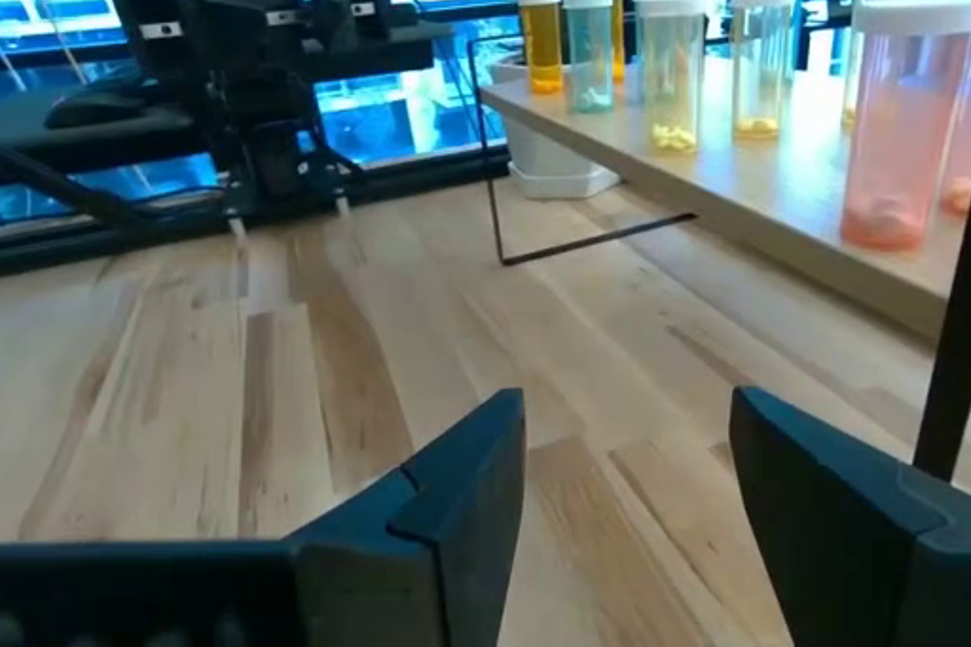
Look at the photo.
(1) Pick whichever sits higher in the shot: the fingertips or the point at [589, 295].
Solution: The point at [589, 295].
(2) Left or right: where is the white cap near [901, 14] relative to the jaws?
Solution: Right.
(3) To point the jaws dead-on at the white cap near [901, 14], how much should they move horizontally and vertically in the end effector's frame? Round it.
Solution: 7 centimetres right, 7 centimetres up.
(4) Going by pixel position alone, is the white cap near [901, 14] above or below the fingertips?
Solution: Above.
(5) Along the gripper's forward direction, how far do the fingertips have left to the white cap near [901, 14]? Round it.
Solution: 7 centimetres forward.
